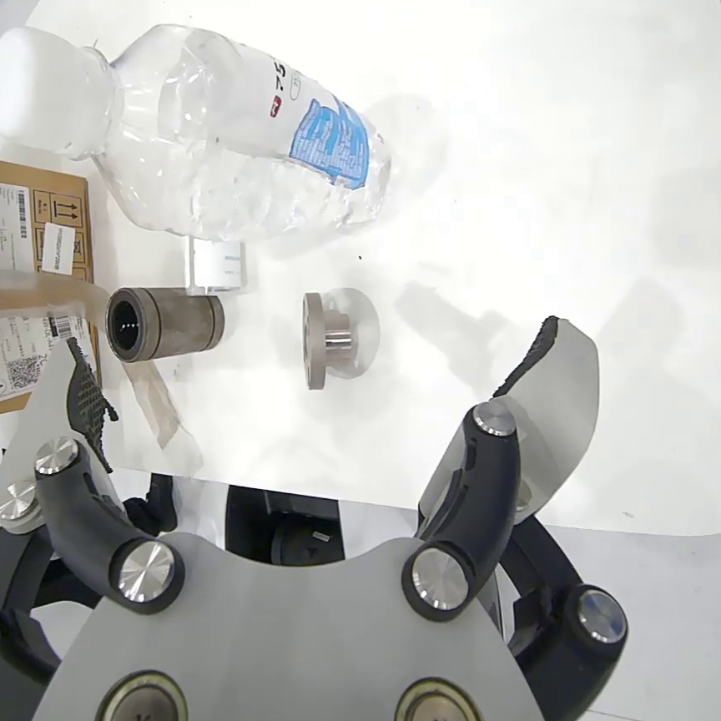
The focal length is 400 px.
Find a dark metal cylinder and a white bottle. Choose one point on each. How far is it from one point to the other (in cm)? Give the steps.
Dark metal cylinder: pixel (150, 322), depth: about 26.3 cm
White bottle: pixel (209, 138), depth: about 13.8 cm
Offset across the image: about 9.7 cm
Depth offset = 26.3 - 13.8 = 12.5 cm
Distance = sqrt(offset across the image^2 + depth offset^2) = sqrt(9.7^2 + 12.5^2) = 15.8 cm
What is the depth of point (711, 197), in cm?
14.2
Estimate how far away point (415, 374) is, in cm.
22.2
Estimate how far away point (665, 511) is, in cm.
15.4
